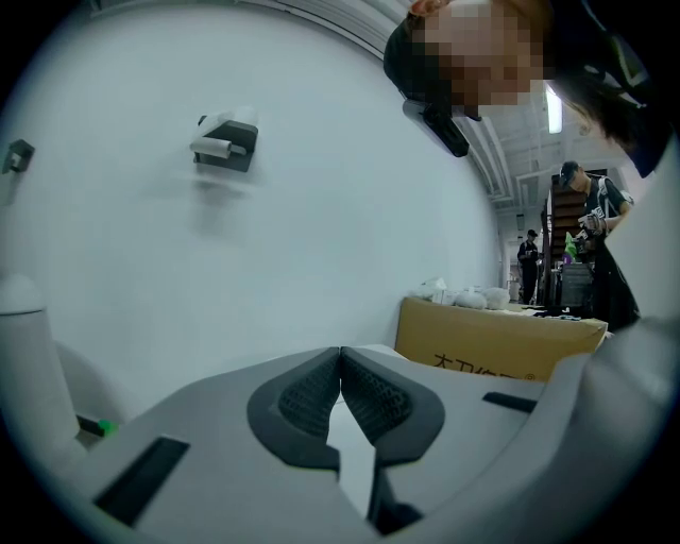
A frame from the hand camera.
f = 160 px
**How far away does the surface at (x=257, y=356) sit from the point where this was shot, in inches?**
~17.9 in

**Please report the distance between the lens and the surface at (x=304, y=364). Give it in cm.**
~8.2 cm

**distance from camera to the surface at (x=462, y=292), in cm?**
~58.8 cm

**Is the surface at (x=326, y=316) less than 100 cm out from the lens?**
yep

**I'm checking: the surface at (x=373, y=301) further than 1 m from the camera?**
nope

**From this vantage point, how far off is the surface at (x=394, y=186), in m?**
~0.741 m

